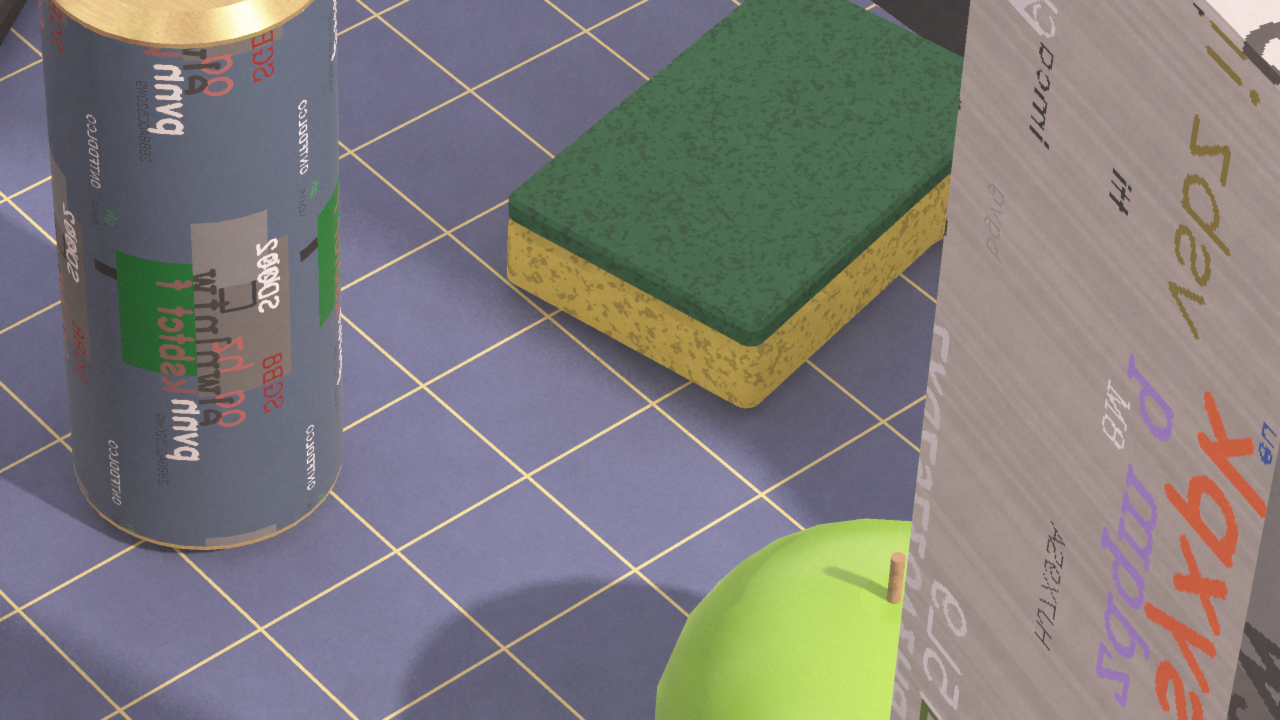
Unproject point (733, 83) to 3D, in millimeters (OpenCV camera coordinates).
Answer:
(20, -58, 919)

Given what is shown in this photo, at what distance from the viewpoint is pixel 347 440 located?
0.87 metres

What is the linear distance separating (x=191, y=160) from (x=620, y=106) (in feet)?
0.52

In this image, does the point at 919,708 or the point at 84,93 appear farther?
the point at 84,93

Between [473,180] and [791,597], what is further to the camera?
[473,180]

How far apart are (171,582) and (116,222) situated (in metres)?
0.09

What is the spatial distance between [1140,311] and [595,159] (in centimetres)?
38.4

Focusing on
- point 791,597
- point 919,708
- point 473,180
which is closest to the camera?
point 919,708

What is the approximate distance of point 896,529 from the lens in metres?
0.76

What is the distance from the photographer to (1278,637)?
0.52 m

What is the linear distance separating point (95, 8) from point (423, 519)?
0.14 metres

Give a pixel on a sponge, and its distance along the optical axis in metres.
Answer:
[748,193], 0.894 metres

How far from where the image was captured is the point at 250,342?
0.81m

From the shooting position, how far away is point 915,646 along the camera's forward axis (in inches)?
24.18

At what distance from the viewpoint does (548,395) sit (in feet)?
2.90

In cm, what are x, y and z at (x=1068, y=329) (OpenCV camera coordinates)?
(5.3, -0.4, 54.2)

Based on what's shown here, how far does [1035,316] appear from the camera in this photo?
549mm

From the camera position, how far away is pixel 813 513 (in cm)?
86.2
